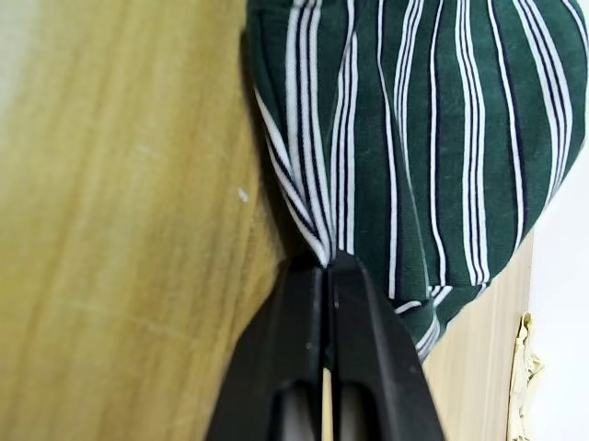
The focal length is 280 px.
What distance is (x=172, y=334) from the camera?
6.9 centimetres

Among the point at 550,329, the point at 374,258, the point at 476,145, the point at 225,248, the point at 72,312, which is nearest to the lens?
the point at 72,312

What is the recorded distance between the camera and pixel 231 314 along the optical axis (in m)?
0.080

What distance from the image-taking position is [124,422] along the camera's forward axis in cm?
6.2

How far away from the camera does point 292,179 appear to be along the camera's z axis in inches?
3.20

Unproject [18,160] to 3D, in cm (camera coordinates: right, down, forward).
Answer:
(-4.9, -1.3, 4.8)

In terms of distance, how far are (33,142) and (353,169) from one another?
0.282 ft

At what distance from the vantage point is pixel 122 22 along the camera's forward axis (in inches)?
2.31

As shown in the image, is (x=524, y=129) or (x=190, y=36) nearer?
(x=190, y=36)

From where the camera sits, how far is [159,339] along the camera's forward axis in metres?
0.067

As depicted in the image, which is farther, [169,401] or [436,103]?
[436,103]

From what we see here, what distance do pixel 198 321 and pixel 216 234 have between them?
23 mm

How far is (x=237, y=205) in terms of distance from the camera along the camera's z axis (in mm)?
79

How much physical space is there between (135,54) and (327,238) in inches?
2.54

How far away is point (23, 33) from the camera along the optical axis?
0.047 meters

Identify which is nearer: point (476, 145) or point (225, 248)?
point (225, 248)

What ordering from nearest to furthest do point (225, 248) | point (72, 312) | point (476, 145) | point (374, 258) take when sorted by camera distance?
1. point (72, 312)
2. point (225, 248)
3. point (374, 258)
4. point (476, 145)

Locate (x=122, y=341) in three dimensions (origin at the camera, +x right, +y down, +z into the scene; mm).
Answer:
(-39, 24, 61)

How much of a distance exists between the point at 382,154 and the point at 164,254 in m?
0.082

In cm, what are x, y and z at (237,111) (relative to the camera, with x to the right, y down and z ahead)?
(-1.7, -3.4, 7.7)

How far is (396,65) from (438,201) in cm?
6.5

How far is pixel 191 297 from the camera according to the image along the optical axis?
0.072 metres

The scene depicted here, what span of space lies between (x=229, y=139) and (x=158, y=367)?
6.1 centimetres
